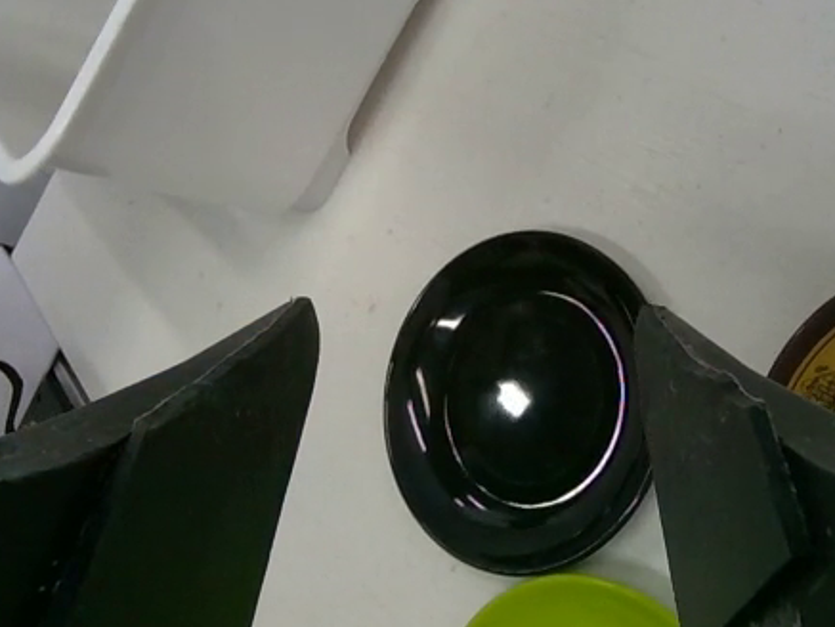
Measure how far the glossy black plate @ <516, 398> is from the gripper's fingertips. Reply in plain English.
The gap is 204 mm.
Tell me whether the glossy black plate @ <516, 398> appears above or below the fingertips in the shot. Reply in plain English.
The glossy black plate @ <516, 398> appears below the fingertips in the shot.
